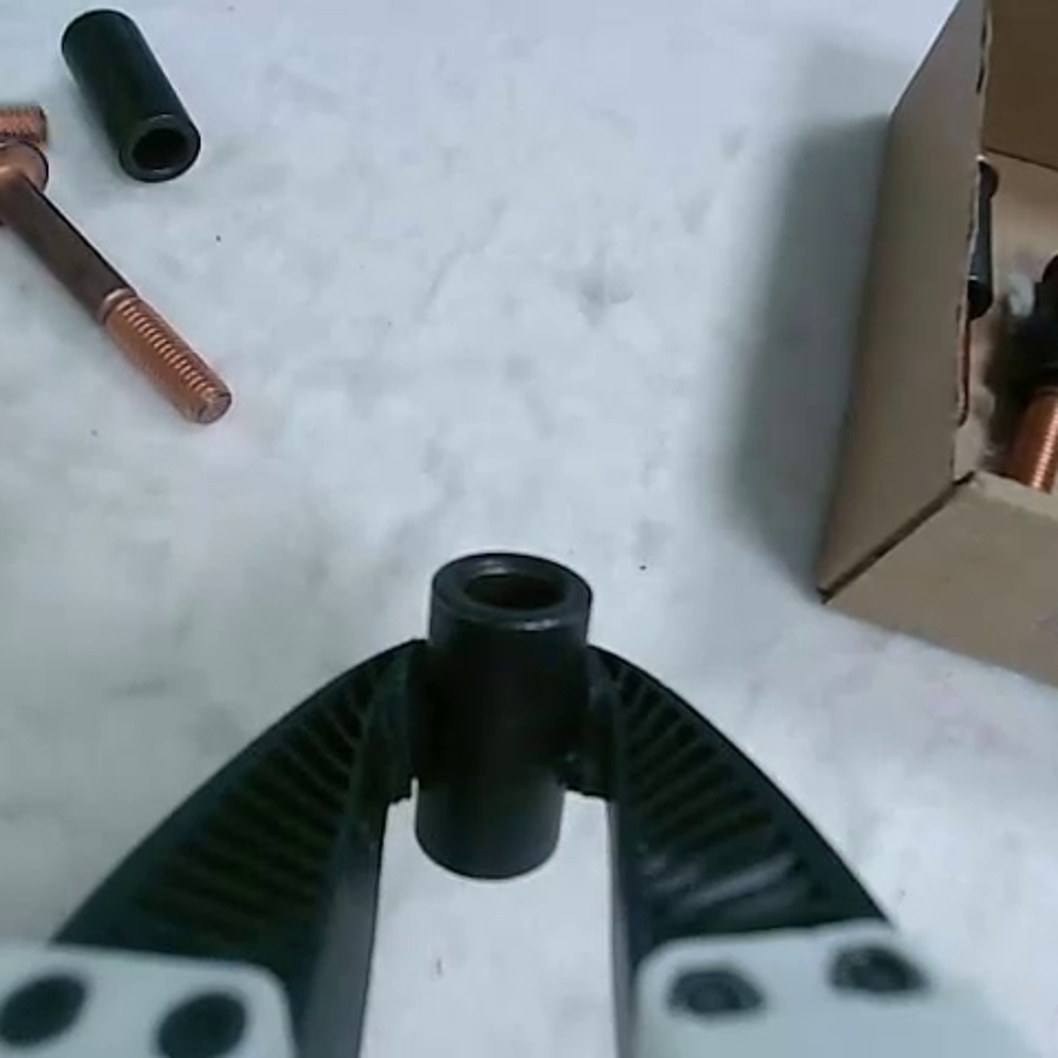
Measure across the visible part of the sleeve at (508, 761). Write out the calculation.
True span ≈ 4.2 cm
Edge pixels: (496, 553), (515, 876)
Span in the image = √((515 − 496)² + (876 − 553)²) = 324 px
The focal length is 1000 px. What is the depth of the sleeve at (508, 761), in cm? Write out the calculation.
Distance = focal length × true span ÷ span in the image = 1000 × 4.2 ÷ 324 = 13.0 cm
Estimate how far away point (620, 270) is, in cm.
22.6
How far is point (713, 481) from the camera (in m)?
0.203
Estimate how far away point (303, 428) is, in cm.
19.8
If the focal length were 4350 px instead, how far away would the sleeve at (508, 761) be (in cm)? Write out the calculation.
Distance = focal length × true span ÷ span in the image = 4350 × 4.2 ÷ 324 = 56.4 cm
